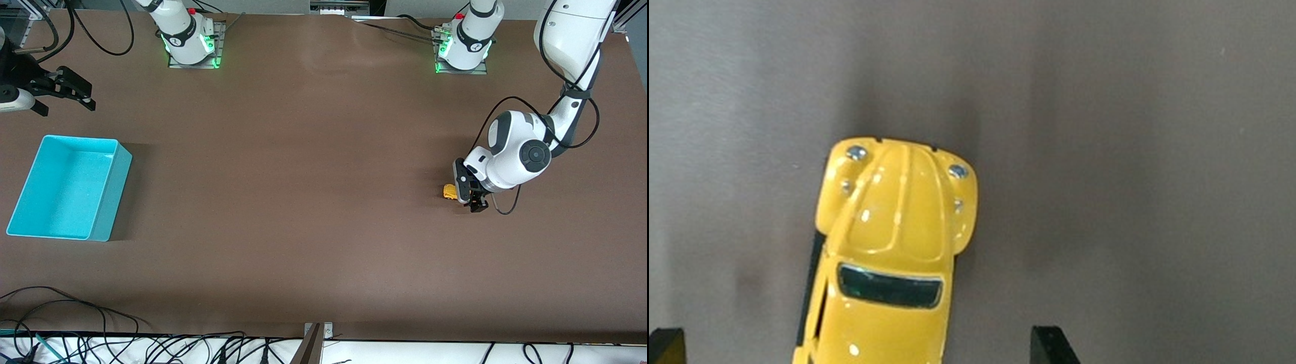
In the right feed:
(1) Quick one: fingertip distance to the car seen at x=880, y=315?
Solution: 0.5 inches.
